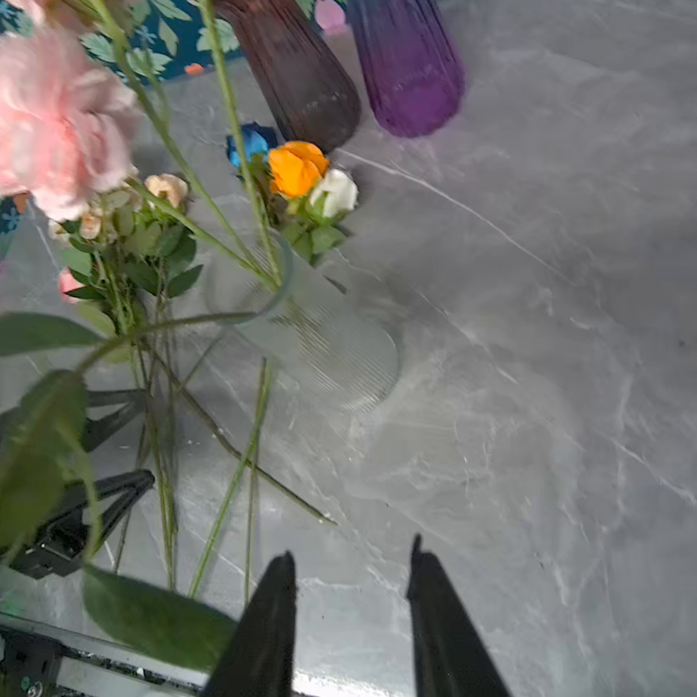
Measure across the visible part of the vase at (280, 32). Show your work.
Real span ~ 7.2 cm
Endpoints: (243, 51), (308, 20)
Span in pixels = sqrt((308 - 243)**2 + (51 - 20)**2) = 72 px
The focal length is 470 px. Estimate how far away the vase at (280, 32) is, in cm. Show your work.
Distance = focal length * real span / span in pixels = 470 * 7.2 / 72 = 47.0 cm
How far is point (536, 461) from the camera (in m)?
0.381
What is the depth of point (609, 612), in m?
0.331
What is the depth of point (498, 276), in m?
0.446
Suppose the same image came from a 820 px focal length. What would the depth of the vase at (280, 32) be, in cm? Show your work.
Distance = focal length * real span / span in pixels = 820 * 7.2 / 72 = 82.0 cm
